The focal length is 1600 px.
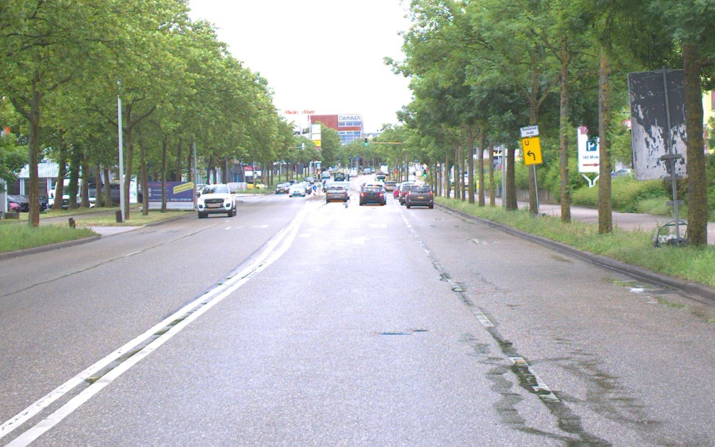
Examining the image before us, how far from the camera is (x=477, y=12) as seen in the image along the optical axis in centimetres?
5356

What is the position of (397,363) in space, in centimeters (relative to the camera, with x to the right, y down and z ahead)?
(34, 117, 1350)

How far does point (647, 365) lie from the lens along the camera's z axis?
44.5ft

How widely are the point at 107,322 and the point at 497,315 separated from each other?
14.7 ft

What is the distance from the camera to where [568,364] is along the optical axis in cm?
1361

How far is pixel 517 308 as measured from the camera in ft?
65.1

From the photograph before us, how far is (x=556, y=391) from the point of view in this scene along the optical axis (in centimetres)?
1183

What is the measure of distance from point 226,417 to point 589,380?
10.9ft

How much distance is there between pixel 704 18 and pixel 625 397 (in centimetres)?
1353

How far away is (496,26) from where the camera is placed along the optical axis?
52.0 meters

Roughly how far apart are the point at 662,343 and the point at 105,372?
5770 millimetres

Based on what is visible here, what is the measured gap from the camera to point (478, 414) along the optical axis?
10789 mm

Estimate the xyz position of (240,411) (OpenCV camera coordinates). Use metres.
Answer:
(-0.79, 1.27, 10.87)

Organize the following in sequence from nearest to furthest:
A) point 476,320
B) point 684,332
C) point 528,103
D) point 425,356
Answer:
1. point 425,356
2. point 684,332
3. point 476,320
4. point 528,103

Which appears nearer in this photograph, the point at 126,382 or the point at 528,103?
the point at 126,382

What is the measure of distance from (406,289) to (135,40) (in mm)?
21974

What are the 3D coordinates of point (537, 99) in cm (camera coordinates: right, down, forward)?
(698, -477, 6196)

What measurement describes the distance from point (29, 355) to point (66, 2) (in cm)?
3039

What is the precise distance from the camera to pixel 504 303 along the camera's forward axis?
20359mm

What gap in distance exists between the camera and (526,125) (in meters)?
62.0

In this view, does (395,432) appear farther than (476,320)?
No

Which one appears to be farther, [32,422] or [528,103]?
[528,103]

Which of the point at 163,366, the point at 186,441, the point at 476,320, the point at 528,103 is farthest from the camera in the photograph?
the point at 528,103
